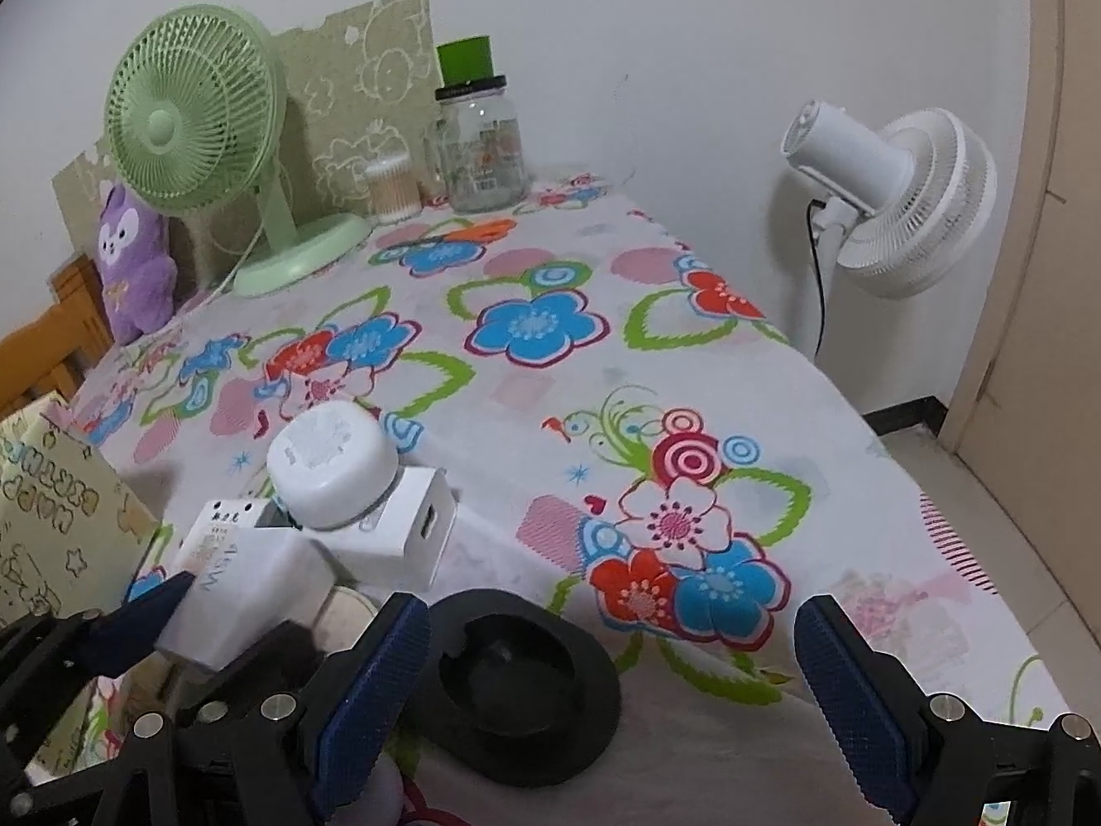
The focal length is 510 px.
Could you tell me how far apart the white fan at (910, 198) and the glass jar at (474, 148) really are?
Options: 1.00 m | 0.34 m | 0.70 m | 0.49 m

0.49 m

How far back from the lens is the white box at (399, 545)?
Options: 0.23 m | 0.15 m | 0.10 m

0.15 m

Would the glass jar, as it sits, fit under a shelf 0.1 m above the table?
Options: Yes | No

No

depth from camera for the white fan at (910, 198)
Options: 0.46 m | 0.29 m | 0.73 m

0.46 m

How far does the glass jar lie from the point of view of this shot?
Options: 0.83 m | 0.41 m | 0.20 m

0.41 m

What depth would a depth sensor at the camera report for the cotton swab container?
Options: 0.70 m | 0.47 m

0.47 m

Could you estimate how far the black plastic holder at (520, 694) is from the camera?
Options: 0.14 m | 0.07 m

0.14 m

